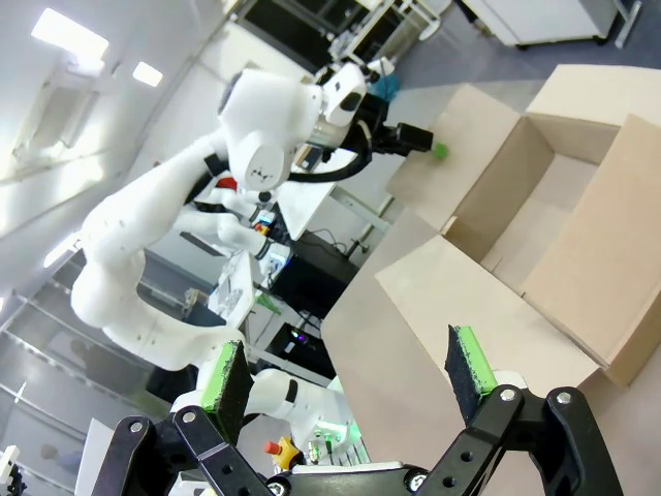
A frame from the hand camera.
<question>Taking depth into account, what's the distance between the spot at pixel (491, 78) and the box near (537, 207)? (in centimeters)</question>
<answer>244.0 centimeters</answer>
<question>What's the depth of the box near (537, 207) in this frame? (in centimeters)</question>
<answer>54.9 centimeters</answer>
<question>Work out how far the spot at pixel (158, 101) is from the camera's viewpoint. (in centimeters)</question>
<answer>429.1 centimeters</answer>
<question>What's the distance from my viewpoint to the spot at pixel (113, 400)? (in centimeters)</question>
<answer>294.0 centimeters</answer>
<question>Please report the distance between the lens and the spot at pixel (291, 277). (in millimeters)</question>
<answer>1908 millimeters</answer>
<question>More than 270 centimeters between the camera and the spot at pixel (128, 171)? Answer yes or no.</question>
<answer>yes</answer>
